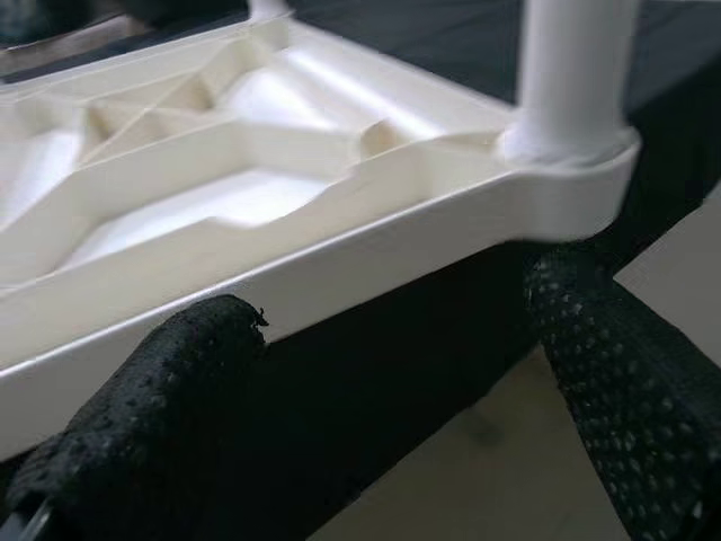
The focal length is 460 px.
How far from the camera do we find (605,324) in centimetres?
7.3

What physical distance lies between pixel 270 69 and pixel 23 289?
323 mm

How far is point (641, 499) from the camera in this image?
6.6 cm

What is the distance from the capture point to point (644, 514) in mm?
65

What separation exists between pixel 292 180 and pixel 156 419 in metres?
0.208

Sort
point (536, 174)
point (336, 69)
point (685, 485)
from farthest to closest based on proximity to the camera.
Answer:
point (336, 69) → point (536, 174) → point (685, 485)

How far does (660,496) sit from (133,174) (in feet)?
0.856

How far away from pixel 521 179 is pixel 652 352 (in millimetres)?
125

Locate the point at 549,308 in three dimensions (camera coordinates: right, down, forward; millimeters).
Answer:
(35, 7, 87)

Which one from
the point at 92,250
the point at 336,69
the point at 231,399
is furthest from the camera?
the point at 336,69

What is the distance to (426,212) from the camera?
16.8cm

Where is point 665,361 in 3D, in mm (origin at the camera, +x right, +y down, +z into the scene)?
(42, 13, 64)

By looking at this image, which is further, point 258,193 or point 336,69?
point 336,69

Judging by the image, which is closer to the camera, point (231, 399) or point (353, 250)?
point (231, 399)

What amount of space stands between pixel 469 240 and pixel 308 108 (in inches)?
7.62

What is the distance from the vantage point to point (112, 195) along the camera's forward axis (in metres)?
0.244

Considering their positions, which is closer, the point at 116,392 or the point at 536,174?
the point at 116,392

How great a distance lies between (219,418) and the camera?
78mm

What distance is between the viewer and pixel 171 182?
0.843 ft

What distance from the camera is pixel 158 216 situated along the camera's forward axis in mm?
249

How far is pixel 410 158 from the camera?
20.1 centimetres

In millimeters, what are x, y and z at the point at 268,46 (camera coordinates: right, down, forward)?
(-92, -208, 425)

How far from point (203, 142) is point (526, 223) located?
0.179 metres
